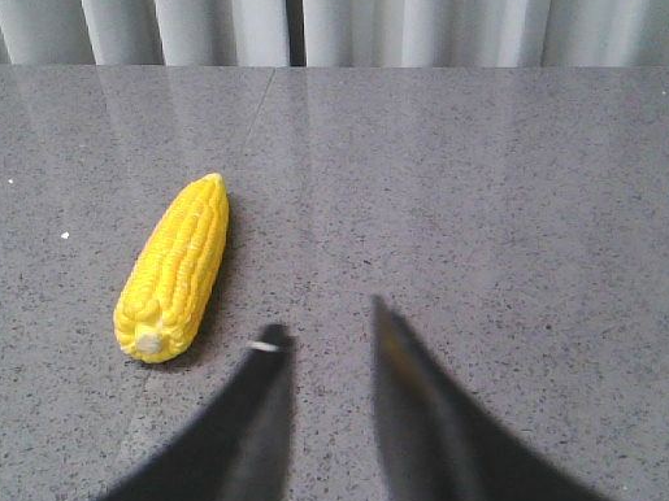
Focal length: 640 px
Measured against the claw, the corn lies left.
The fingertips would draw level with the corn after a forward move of 8.3 inches.
